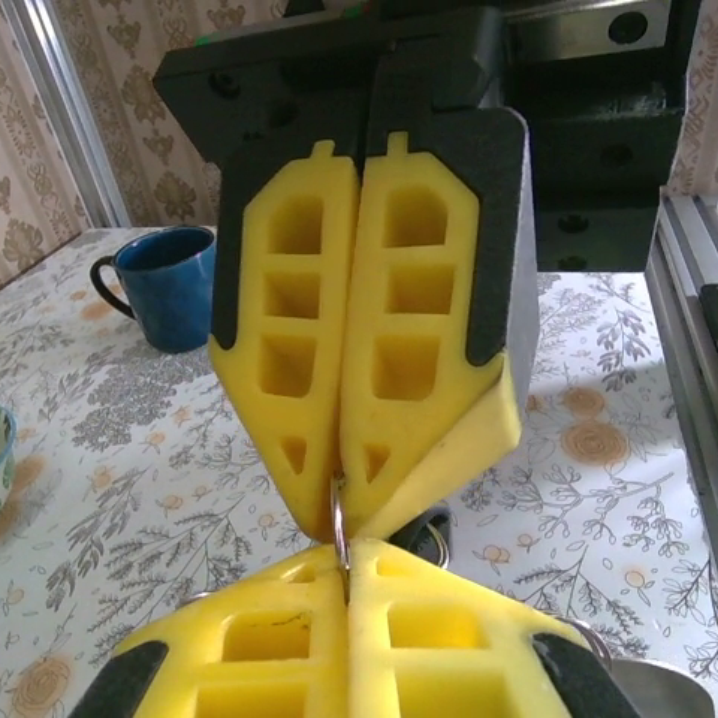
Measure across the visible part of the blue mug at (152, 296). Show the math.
Actual span ≈ 10.3 cm
Endpoints: (152, 234), (152, 344)
Span in the image = 344 - 234 = 110 px
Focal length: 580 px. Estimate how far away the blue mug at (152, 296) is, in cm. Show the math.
Depth = focal length · actual span / span in the image = 580 · 10.3 / 110 = 54.3 cm
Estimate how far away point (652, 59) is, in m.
0.103
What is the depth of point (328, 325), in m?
0.096
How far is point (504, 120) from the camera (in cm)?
8.9
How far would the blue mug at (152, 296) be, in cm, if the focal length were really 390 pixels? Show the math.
Depth = focal length · actual span / span in the image = 390 · 10.3 / 110 = 36.5 cm
